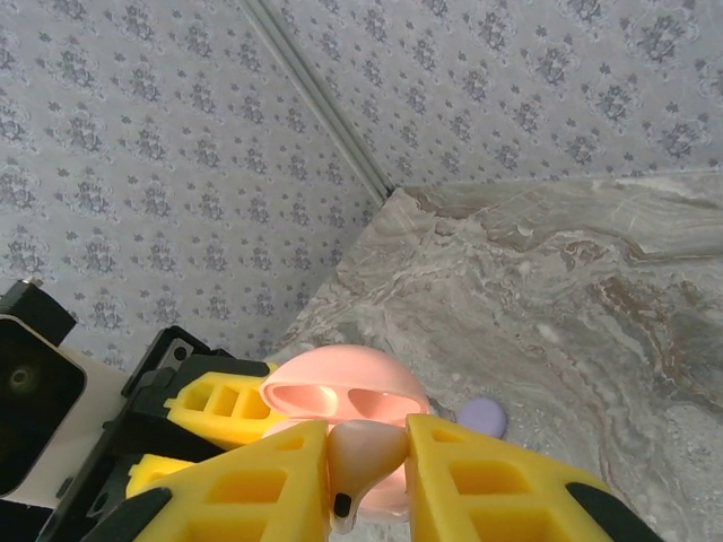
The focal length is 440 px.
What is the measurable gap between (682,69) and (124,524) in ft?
1.99

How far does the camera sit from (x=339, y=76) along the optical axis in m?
0.79

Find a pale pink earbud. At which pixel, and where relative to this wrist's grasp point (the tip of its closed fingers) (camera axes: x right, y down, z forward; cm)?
[367,457], offset (0.0, 0.3, -0.3)

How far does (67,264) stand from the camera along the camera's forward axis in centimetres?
61.7

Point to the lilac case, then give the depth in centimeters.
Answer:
[484, 416], 44.3 centimeters

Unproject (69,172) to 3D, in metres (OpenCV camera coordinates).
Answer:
(-0.409, -0.138, 0.608)

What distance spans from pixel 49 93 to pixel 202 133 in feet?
0.68

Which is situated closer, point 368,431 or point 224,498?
point 224,498

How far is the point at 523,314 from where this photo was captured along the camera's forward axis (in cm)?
52.3

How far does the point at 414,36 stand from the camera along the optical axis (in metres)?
0.63

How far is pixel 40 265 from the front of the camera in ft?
1.96

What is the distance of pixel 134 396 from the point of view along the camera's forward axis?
6.41 inches

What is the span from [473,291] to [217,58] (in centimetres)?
55.7

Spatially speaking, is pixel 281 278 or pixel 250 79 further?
pixel 281 278

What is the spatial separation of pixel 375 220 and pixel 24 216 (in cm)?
55.7

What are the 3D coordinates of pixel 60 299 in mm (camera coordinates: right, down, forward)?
(-426, 40, 616)

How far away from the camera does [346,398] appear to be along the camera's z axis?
0.12m

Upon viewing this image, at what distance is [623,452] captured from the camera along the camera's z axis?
370 mm

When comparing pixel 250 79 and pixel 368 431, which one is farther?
pixel 250 79
